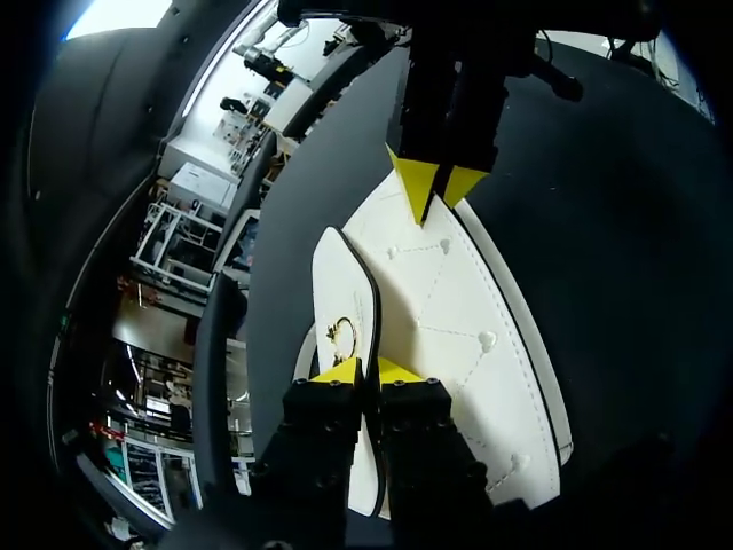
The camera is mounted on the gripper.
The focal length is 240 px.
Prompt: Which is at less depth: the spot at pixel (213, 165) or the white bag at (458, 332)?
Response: The closer one is the white bag at (458, 332).

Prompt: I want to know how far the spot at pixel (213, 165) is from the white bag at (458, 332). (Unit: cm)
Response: approx 572.7 cm

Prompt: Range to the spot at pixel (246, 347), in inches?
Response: About 16.8 in.

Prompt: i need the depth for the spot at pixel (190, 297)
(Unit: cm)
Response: 245.8 cm.

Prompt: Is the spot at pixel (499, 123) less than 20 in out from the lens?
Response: Yep.

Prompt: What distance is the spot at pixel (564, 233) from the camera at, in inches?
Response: It's about 4.3 in away.

